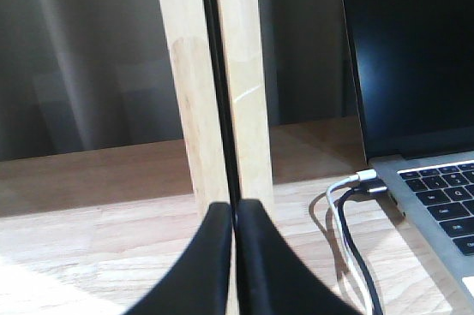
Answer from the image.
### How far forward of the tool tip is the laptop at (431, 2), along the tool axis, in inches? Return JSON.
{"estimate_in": 13.2}

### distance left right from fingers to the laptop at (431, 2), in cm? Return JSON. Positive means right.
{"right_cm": 20.1}

